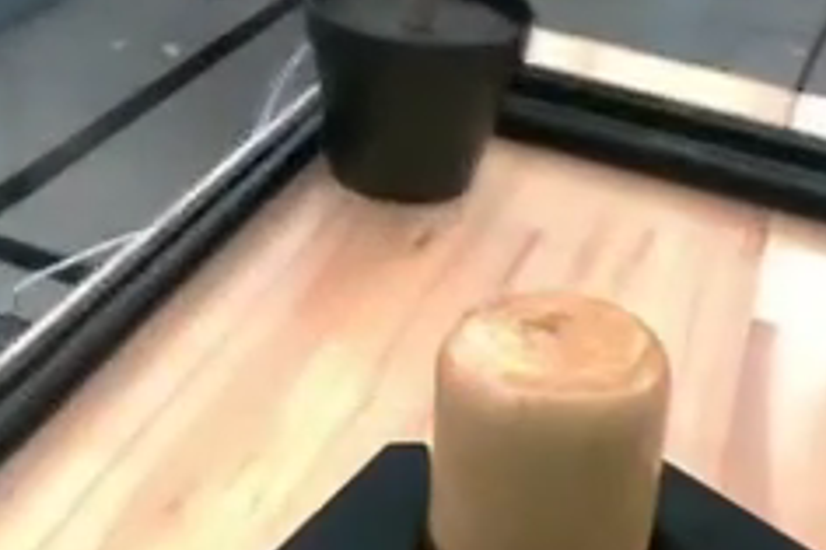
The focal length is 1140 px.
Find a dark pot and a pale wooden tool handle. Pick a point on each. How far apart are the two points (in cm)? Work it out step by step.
Dark pot: at (411, 82), depth ≈ 55.1 cm
Pale wooden tool handle: at (551, 366), depth ≈ 7.9 cm
Difference across the image ≈ 11.4 cm
Depth difference = 55.1 − 7.9 = 47.2 cm
Total distance = √(difference across the image² + depth difference²) = √(11.4² + 47.2²) = 48.6 cm
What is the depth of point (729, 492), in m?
0.448
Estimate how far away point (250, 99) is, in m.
2.579
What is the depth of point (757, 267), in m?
0.591
